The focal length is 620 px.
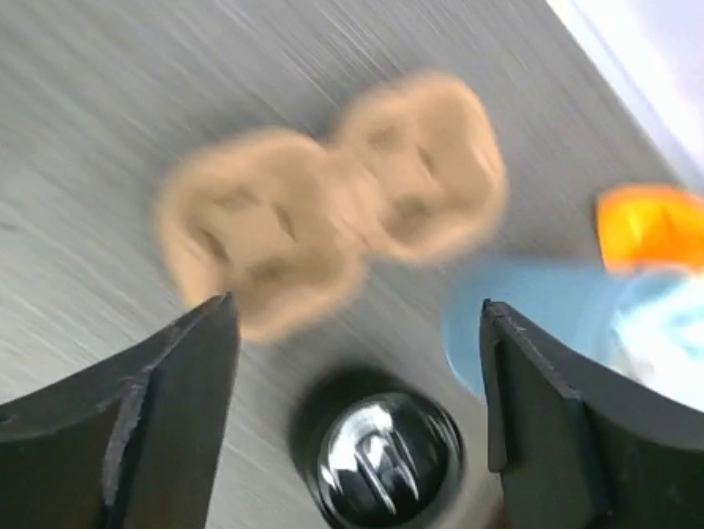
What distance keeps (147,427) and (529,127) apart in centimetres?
45.3

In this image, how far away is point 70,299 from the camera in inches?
14.07

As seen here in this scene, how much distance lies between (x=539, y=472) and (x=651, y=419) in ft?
0.090

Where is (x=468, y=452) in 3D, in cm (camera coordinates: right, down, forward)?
(8.9, 14.3, 47.7)

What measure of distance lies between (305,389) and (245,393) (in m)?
0.041

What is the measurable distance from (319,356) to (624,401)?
0.347 metres

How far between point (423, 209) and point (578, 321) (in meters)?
0.125

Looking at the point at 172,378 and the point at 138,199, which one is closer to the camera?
the point at 172,378

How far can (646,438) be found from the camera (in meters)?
0.065

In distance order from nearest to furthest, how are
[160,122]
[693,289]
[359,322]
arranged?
[693,289] → [160,122] → [359,322]

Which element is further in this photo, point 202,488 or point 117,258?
point 117,258

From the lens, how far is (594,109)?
1.697 feet

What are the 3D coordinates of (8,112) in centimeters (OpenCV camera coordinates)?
(-18.9, -8.4, 34.0)

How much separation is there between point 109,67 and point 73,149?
5.3 cm

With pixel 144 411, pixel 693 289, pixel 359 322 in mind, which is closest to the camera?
pixel 144 411

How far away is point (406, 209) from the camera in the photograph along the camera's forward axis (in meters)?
0.414

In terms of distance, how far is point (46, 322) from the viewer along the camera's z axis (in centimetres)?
35.3

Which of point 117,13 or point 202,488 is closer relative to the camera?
point 202,488

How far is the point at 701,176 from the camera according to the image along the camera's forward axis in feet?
1.919

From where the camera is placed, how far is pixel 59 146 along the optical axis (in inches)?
13.82

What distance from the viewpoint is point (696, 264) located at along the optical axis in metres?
0.502

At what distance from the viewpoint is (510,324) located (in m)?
0.122

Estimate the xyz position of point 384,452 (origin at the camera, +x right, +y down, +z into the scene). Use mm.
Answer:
(19, 108, 359)
